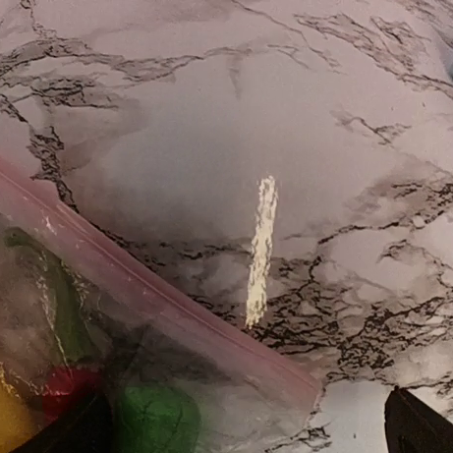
Tell me whether the zip-top bag at pixel (72, 295) sits left of the fingers. yep
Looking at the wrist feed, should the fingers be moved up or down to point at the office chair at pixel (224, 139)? I can't spot any office chair.
